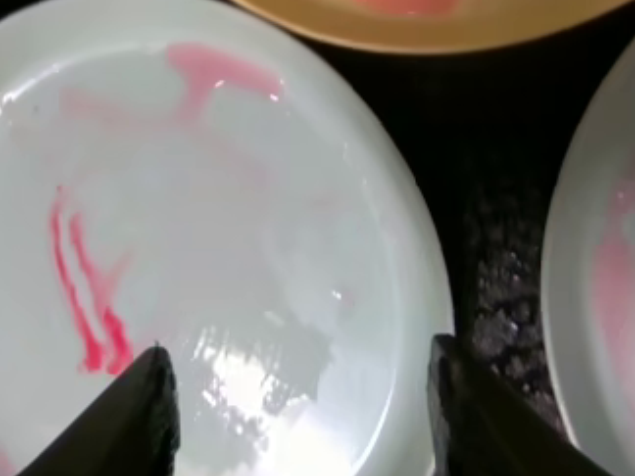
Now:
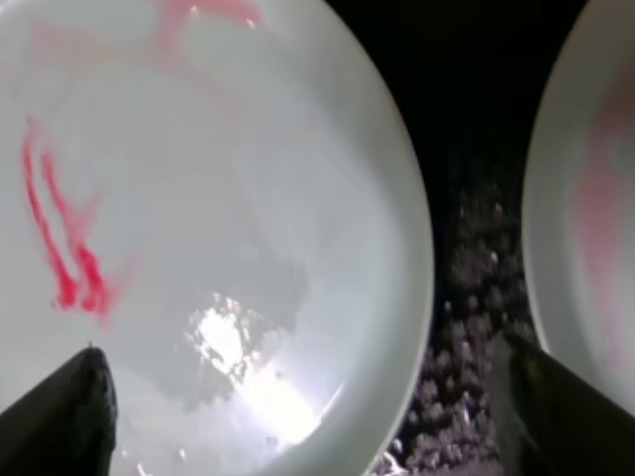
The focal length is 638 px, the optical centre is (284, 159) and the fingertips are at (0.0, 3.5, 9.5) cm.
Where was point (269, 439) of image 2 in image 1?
out of view
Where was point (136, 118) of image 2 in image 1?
[162, 187]
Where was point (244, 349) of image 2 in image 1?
[267, 416]
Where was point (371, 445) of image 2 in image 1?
out of view
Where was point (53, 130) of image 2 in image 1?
[82, 196]
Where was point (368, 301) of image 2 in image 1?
[390, 370]
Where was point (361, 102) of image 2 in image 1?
[381, 176]
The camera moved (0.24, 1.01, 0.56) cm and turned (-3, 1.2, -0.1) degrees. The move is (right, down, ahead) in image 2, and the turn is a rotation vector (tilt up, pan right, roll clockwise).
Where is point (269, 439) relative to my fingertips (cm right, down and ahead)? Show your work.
In image 1: out of view, so can't triangulate
Estimated depth ≈ 17.9 cm
Right of the camera = (x - centre x) · depth / focal length = (269 - 284) · 17.9 / 638 = -0.4 cm
Down from the camera = (y - centre y) · depth / focal length = (439 - 159) · 17.9 / 638 = 7.9 cm
From the fingertips = (right, down, depth) - fingertips = (-0.4, 7.9, 17.9) - (0.0, 3.5, 9.5) = (-0.4, 4.4, 8.4) cm
Between the fingers? no
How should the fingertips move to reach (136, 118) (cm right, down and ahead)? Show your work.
In image 1: (162, 187)
Lens distortion: small
Without the rotation = (162, 187) rotated by (3, -1.2, 0.1) degrees = (148, 153)
Parallax in y = 153 - 118 = 35 px
Pixels from centre = 153 - 159 = -6 px
Depth = (focal length · move down - pixels from centre · move ahead) / parallax = (638 · 1.01 - (-6) · 0.56) / 35 = (644.38 - (-3.36)) / 35 = 647.74 / 35 = 18.5 cm
Right of the camera = (x - centre x) · depth / focal length = (136 - 284) · 18.5 / 638 = -4.3 cm
Down from the camera = (y - centre y) · depth / focal length = (118 - 159) · 18.5 / 638 = -1.2 cm
From the fingertips = (right, down, depth) - fingertips = (-4.3, -1.2, 18.5) - (0.0, 3.5, 9.5) = (-4.3, -4.7, 9.0) cm
Between the fingers? no
